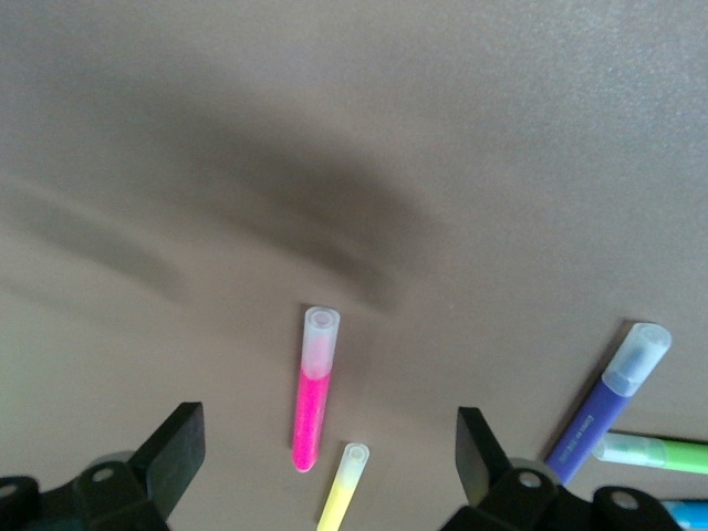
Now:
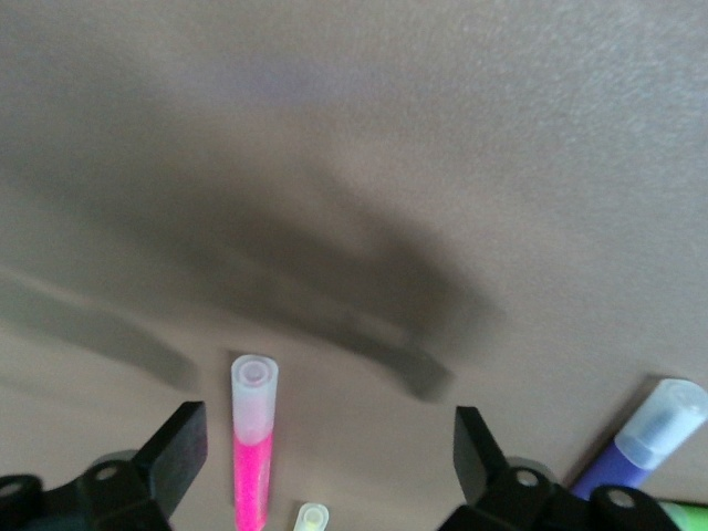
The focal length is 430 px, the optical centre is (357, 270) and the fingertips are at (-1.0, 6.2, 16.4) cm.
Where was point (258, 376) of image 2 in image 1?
[324, 322]
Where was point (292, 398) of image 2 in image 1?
[347, 343]
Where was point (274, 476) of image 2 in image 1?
[327, 413]
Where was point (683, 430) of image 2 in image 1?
[652, 361]
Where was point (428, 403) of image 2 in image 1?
[455, 349]
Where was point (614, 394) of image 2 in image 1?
[599, 337]
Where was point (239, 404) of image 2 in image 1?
[308, 343]
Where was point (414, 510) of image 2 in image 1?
[440, 450]
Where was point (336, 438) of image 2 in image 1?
[380, 380]
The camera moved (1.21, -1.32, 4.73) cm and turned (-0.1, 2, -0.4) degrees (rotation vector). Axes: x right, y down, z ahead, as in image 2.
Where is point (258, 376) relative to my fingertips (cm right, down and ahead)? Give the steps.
Match in image 1: (324, 322)
Lens distortion: small
Without the rotation = (324, 322) rotated by (0.1, -2, 0.4) degrees = (309, 321)
Shift in y = 321 - 376 = -55 px
Pixels from centre = 321 - 270 = 51 px
Depth = (focal length × move down - pixels from centre × move ahead) / shift = (430 × (-1.32) - 51 × 4.73) / (-55) = (-567.6 - 241.23) / (-55) = -808.83 / (-55) = 14.7 cm
Right of the camera = (x - centre x) × depth / focal length = (258 - 357) × 14.7 / 430 = -3.4 cm
Down from the camera = (y - centre y) × depth / focal length = (376 - 270) × 14.7 / 430 = 3.6 cm
Offset = (right, down, depth) - fingertips = (-3.4, 3.6, 14.7) - (-1.0, 6.2, 16.4) = (-2.4, -2.6, -1.7) cm
Would the fingertips close on that exact spot? no
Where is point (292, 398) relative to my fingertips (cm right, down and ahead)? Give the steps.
Match in image 1: (347, 343)
Lens distortion: small
Without the rotation = (347, 343) rotated by (0.1, -2, 0.4) degrees = (331, 342)
Shift in y = 342 - 398 = -56 px
Pixels from centre = 342 - 270 = 72 px
Depth = (focal length × move down - pixels from centre × move ahead) / shift = (430 × (-1.32) - 72 × 4.73) / (-56) = (-567.6 - 340.56) / (-56) = -908.16 / (-56) = 16.2 cm
Right of the camera = (x - centre x) × depth / focal length = (292 - 357) × 16.2 / 430 = -2.4 cm
Down from the camera = (y - centre y) × depth / focal length = (398 - 270) × 16.2 / 430 = 4.8 cm
Offset = (right, down, depth) - fingertips = (-2.4, 4.8, 16.2) - (-1.0, 6.2, 16.4) = (-1.4, -1.4, -0.2) cm
Would the fingertips close on that exact spot? maybe
